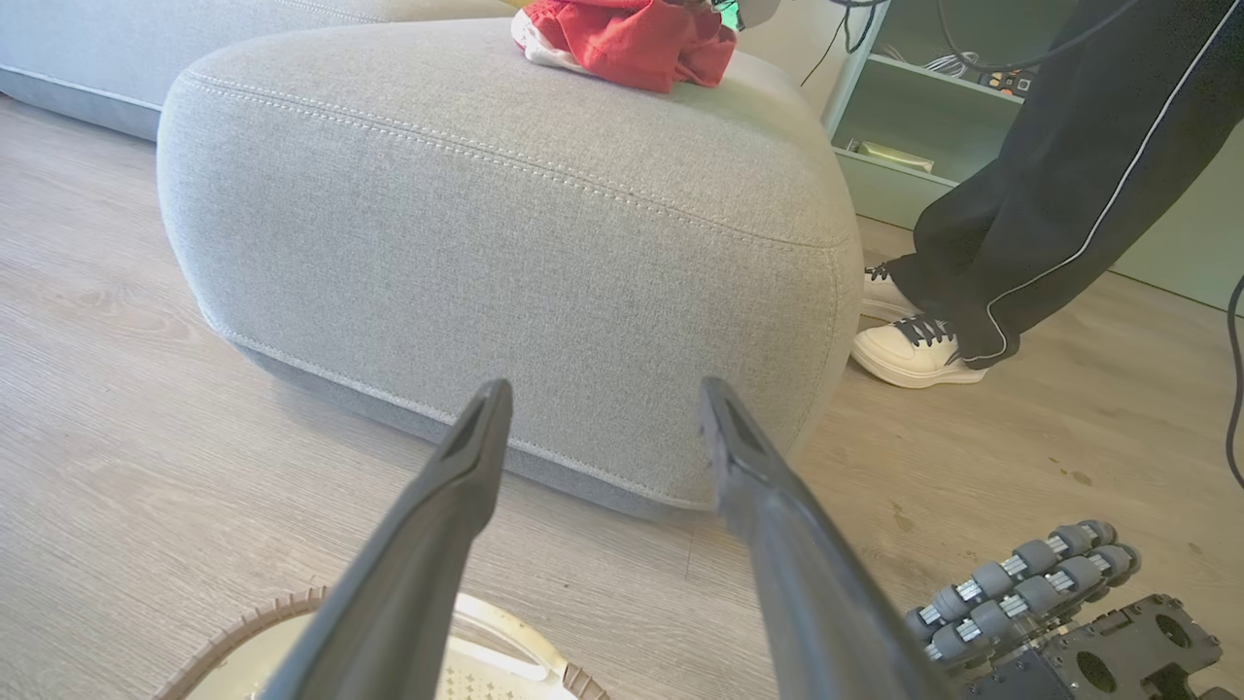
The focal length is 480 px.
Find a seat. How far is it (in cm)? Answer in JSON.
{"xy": [506, 254], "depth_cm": 30.7}
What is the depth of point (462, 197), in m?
0.30
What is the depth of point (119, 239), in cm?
68.3
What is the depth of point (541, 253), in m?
0.30
